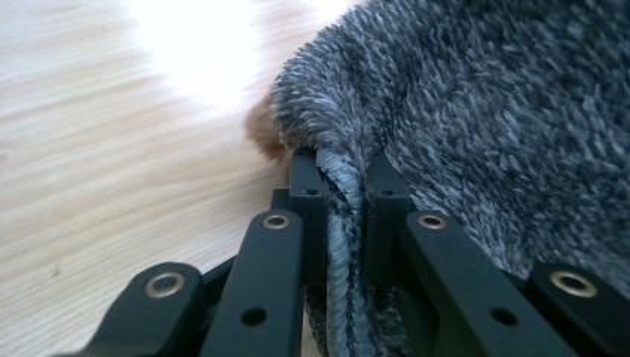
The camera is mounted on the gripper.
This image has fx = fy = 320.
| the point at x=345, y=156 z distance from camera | 96 millimeters |
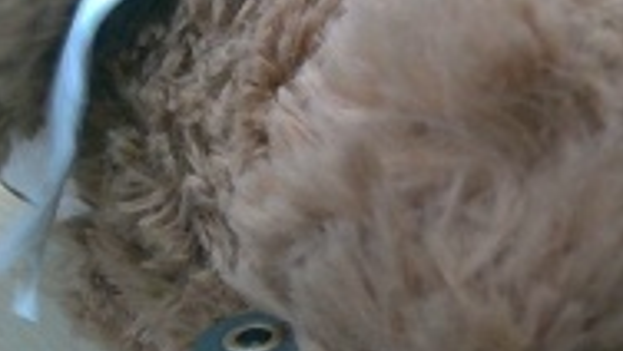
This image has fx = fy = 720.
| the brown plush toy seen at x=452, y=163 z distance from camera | 72 millimeters |
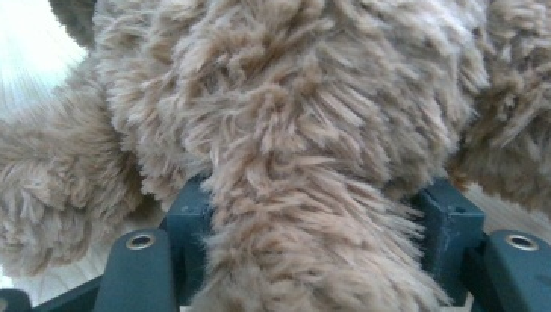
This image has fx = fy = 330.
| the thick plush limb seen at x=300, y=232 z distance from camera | 68 millimeters |
